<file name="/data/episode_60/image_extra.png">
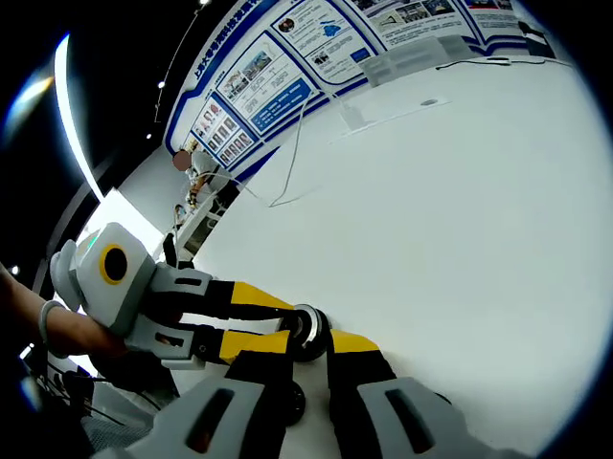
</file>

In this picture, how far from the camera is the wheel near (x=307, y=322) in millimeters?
Depth: 125 millimeters.

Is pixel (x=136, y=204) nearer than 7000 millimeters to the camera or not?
Yes.

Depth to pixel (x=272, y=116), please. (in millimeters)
2234 millimeters or so.

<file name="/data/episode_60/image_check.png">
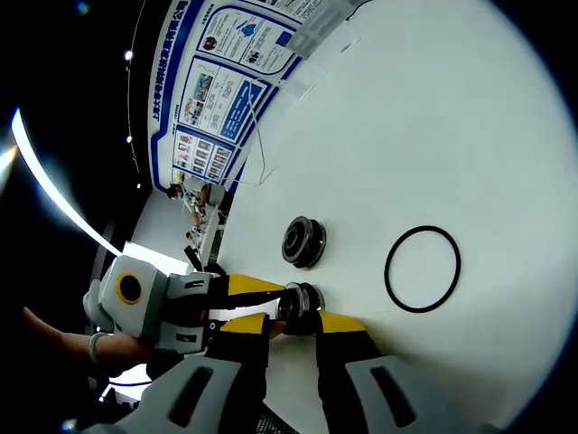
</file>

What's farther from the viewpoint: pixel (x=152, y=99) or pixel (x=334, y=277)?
Pixel (x=152, y=99) is the more distant one.

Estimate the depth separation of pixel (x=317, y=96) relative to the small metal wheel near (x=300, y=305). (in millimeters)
Roughly 194 millimeters farther from the camera.

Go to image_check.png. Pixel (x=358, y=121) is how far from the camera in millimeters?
Maybe 168 millimeters.

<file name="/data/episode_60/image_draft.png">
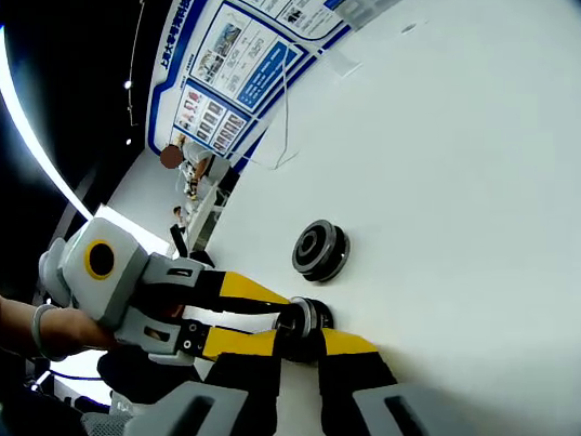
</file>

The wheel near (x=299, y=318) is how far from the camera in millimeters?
It's roughly 126 millimeters from the lens.

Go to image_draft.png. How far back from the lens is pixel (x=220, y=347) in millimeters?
It's roughly 113 millimeters from the lens.

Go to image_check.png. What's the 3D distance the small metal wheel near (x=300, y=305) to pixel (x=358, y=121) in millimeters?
Roughly 177 millimeters.

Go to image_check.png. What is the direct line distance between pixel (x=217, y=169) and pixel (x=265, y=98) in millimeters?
About 1720 millimeters apart.

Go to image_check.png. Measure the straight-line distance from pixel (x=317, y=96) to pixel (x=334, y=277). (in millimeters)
Around 345 millimeters.

